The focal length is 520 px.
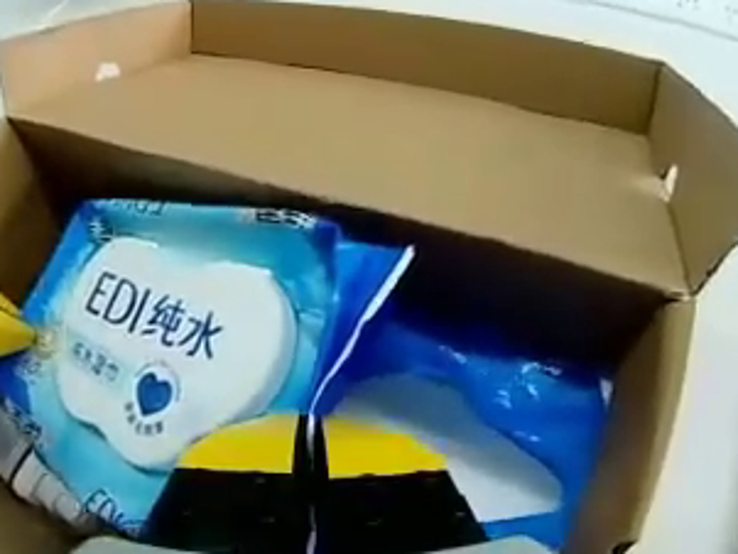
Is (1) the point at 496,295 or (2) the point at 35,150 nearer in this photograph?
(1) the point at 496,295

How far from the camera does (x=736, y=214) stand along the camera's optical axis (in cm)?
11.0

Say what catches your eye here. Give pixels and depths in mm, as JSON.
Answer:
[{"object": "open brown cardboard box", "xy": [506, 138], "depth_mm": 208}, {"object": "socket strip", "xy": [653, 3], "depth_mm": 300}, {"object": "blue wipes pack", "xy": [150, 346], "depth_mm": 155}]

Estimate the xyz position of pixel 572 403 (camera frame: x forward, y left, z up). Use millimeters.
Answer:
(148, -63, -40)

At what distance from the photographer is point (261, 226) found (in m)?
0.15

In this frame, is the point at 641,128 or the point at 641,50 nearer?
the point at 641,128

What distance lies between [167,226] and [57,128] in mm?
82

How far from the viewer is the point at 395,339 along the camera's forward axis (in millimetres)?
167

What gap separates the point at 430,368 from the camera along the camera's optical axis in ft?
0.54

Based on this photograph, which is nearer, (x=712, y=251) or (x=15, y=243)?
(x=712, y=251)

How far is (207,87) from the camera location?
0.25 meters

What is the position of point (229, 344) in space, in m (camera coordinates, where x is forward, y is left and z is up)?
(0.143, 0.039, -0.020)

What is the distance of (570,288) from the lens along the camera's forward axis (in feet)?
0.44

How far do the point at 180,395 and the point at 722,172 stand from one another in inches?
6.76

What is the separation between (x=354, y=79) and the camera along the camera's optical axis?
0.27 meters

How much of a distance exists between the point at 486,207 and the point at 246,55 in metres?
0.23

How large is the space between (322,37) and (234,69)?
0.184 ft

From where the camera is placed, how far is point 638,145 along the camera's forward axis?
0.21 metres
